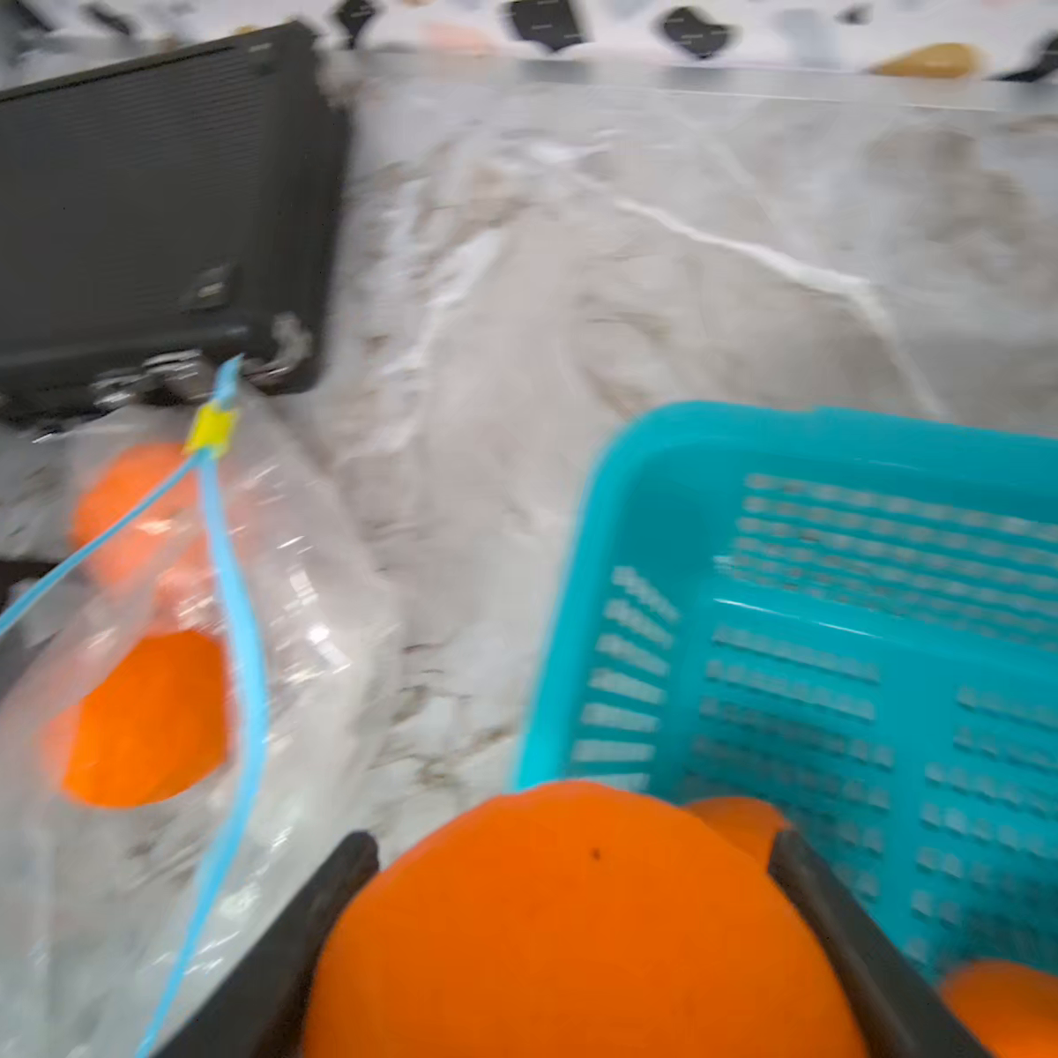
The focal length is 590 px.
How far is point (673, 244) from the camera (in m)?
0.333
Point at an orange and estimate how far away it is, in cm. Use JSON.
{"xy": [142, 736], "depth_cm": 26.3}
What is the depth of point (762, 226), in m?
0.326
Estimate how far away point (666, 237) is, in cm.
33.6
